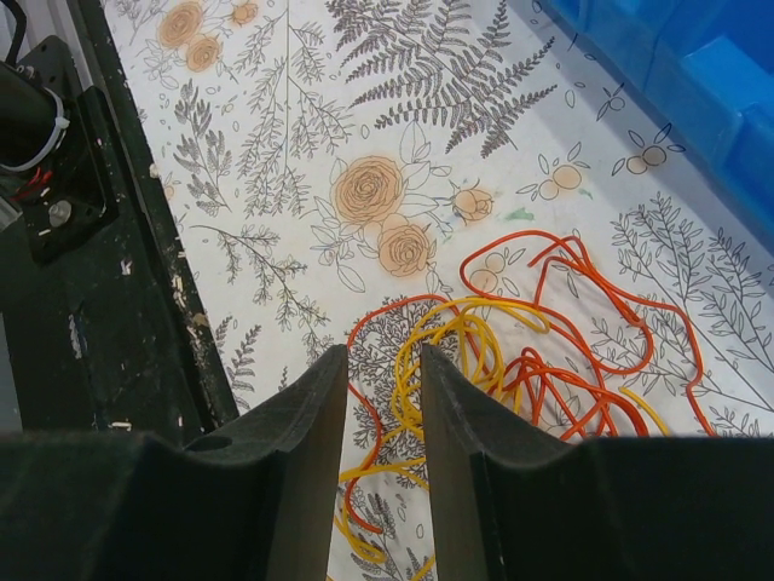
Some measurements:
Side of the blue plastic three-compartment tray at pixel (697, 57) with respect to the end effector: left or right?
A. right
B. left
A
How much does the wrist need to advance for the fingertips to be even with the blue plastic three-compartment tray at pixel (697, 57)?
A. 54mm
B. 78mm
B
